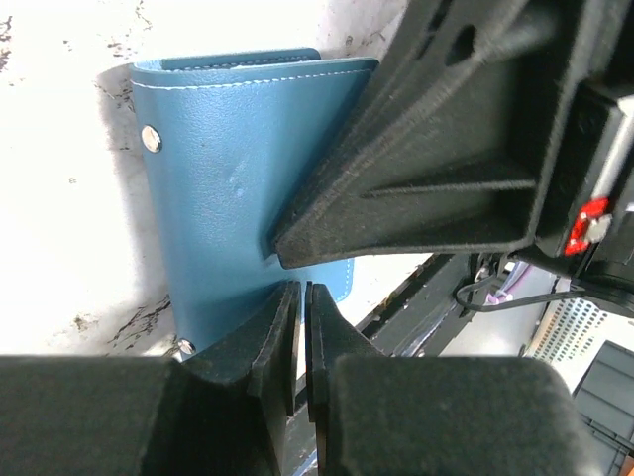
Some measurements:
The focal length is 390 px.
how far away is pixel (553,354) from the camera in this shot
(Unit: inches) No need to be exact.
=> Around 32 inches.
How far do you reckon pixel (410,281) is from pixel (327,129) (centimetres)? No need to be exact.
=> I get 20 centimetres.
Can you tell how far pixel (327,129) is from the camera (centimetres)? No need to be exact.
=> Looks like 12 centimetres.
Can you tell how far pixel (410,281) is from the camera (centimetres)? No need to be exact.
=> Roughly 29 centimetres.
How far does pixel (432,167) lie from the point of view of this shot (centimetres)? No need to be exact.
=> I'd say 11 centimetres.
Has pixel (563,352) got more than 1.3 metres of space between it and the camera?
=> No
